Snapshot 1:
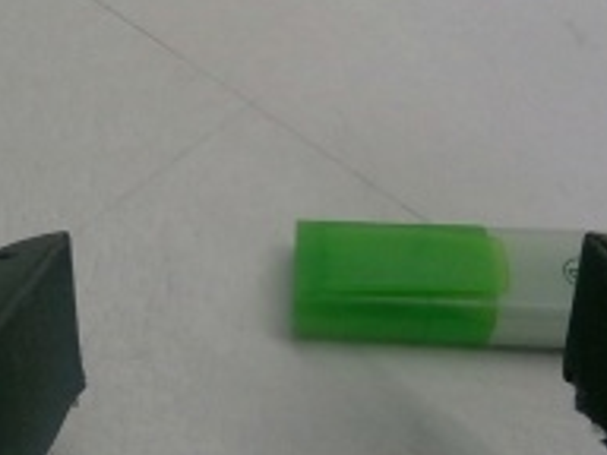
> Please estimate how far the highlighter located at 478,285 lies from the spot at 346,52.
around 0.090 metres
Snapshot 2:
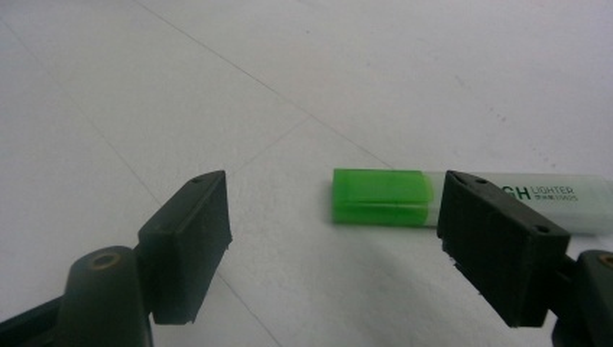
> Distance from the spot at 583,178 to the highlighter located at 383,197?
around 0.086 metres
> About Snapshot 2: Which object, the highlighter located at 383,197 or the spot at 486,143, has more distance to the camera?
the spot at 486,143
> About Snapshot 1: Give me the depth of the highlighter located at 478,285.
around 0.138 metres
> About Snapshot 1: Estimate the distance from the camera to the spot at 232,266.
around 0.156 metres
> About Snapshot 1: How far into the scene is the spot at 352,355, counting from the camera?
around 0.144 metres
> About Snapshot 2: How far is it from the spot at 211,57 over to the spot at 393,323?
around 0.199 metres
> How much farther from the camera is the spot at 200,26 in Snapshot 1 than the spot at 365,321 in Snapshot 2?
0.085 metres
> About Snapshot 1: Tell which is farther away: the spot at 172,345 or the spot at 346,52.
the spot at 346,52
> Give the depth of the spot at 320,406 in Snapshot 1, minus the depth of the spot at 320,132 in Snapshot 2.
-0.040 metres
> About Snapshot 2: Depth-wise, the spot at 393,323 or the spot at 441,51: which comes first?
the spot at 393,323
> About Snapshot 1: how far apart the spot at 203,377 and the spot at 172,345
around 0.010 metres
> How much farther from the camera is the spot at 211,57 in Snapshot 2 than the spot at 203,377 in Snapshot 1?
0.081 metres
